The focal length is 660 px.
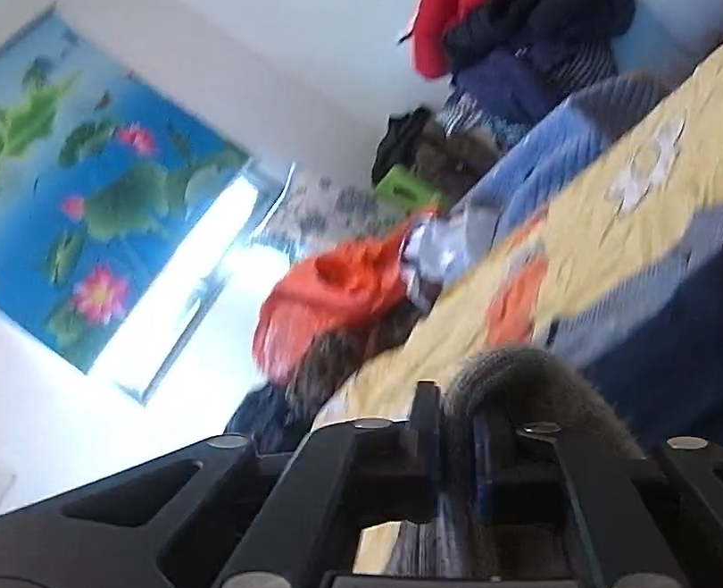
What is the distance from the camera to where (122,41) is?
9.254 ft

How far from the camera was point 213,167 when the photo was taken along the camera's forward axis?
9.103 ft

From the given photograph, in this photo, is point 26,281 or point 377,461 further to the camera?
point 26,281

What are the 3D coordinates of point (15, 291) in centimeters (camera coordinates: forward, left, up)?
(225.4, 130.3, -1.5)

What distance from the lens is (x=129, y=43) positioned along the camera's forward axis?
2.830m

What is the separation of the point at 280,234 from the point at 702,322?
2244 mm

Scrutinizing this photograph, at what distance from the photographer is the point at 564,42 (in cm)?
147.7

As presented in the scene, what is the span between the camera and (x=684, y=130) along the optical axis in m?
0.495

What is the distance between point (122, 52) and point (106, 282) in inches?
44.37

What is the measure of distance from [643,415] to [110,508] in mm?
313

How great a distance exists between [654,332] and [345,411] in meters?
0.587

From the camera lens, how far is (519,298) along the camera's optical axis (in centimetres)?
63.1

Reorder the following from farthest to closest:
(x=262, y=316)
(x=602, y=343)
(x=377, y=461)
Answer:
(x=262, y=316) → (x=602, y=343) → (x=377, y=461)

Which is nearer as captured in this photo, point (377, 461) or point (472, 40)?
point (377, 461)

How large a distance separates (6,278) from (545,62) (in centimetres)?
200.9

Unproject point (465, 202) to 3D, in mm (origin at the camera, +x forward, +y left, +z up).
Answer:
(1037, -164, 145)

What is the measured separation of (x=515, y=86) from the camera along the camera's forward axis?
5.119 feet

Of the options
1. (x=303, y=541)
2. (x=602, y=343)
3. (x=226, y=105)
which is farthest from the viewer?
(x=226, y=105)

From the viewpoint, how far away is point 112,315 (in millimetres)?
2384

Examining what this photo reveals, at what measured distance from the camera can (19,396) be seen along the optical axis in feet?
7.003

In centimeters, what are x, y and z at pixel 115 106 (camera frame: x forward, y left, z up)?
(269.1, 109.5, 78.8)

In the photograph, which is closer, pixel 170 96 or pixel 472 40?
pixel 472 40

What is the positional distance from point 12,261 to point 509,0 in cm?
196.9
